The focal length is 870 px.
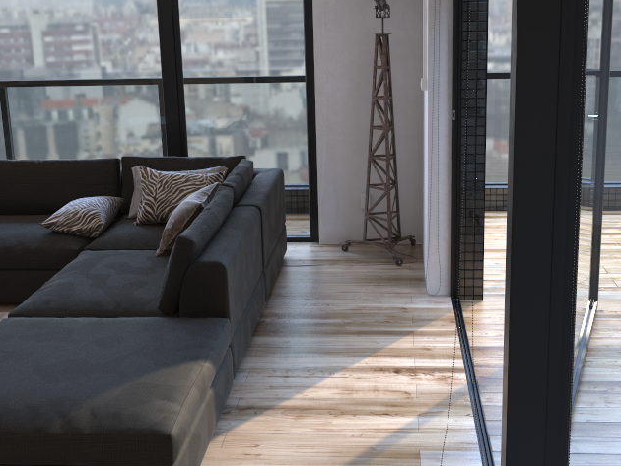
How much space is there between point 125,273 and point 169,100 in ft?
6.24

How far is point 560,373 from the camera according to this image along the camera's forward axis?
7.24 ft

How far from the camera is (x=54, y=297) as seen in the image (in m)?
3.94

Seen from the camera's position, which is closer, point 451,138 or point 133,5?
point 451,138

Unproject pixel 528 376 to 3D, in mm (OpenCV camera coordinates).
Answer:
(551, 363, 2211)

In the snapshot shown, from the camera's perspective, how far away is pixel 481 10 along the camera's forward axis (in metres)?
4.45

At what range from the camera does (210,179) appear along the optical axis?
16.6 feet

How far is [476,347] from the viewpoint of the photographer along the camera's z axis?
4271 mm

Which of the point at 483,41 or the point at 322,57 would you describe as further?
the point at 322,57

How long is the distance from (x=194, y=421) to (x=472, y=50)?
8.11 ft

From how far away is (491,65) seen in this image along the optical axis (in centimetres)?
4159

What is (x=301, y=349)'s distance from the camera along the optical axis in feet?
13.9

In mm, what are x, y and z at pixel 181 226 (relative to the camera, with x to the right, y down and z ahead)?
(-655, -36, 4475)

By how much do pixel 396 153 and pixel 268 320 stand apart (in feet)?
5.46

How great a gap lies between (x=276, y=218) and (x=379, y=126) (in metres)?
0.91

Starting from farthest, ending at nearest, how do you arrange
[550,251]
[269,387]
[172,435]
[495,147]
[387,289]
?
[495,147], [387,289], [269,387], [172,435], [550,251]

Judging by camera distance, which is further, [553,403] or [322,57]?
[322,57]

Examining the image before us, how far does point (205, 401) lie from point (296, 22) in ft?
10.1

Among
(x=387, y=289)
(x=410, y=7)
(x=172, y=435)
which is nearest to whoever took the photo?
(x=172, y=435)

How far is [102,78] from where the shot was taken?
19.1ft

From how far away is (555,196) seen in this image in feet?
6.83

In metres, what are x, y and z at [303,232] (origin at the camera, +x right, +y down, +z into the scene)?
(-0.05, -0.01, 5.99)

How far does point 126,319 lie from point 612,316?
2.14 m
